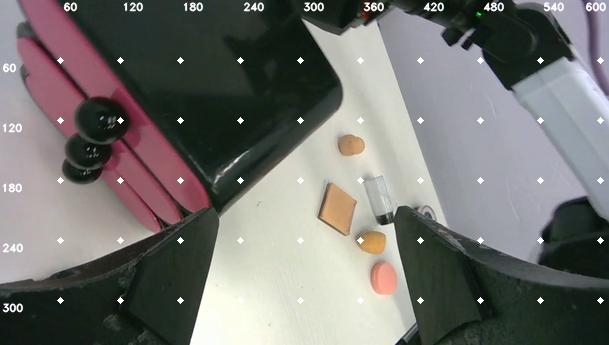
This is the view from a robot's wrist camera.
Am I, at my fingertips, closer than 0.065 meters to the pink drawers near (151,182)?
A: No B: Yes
A: No
